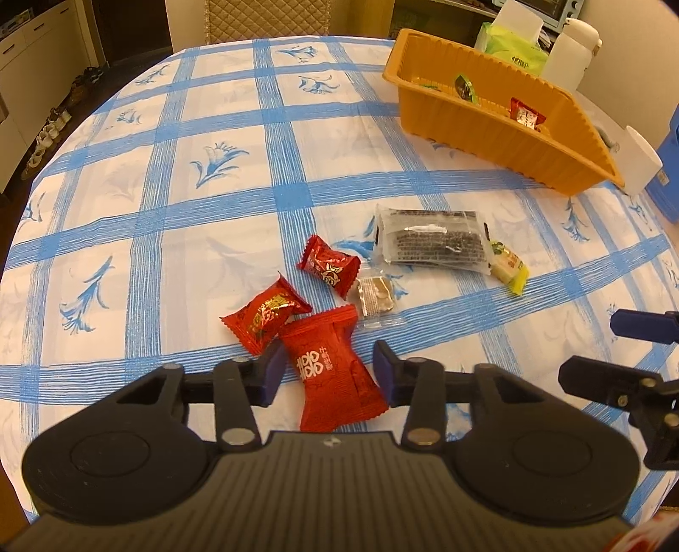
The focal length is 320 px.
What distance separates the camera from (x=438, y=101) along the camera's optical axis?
23.7cm

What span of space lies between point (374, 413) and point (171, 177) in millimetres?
239

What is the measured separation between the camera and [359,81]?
345mm

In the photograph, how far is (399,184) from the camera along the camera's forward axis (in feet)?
0.829

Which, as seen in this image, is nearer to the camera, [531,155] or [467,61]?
[531,155]

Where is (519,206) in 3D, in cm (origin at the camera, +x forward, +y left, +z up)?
(25.9, -17.8, 5.9)

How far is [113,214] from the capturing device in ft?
0.711

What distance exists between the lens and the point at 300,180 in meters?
0.246

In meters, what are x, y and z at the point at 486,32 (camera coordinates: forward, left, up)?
(0.393, -0.275, 0.419)

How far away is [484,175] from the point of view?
274 mm

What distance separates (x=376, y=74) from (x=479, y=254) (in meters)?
0.298

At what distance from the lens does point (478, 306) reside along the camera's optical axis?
0.203 m

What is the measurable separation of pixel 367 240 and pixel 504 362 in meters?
0.129

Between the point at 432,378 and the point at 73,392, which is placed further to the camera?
the point at 73,392

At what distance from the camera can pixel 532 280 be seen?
8.58 inches

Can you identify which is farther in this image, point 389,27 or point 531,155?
point 389,27

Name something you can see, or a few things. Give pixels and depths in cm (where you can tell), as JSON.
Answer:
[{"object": "blue-and-white checked tablecloth", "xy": [178, 178], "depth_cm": 24.0}, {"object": "orange ribbed plastic tray", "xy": [488, 140], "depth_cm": 25.9}, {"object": "yellow-green wrapped biscuit", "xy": [509, 266], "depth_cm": 20.8}, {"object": "small clear-wrapped brown sweet", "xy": [376, 297]}]

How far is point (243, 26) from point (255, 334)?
3.534 ft
